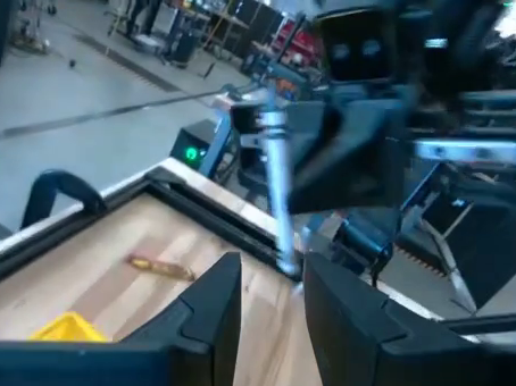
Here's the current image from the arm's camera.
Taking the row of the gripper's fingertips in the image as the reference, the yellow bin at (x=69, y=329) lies below it.
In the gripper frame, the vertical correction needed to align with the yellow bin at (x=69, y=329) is 144 millimeters down.
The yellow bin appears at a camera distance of 304 millimeters.
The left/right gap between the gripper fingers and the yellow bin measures 154 millimeters left.
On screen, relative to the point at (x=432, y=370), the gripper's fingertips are higher.
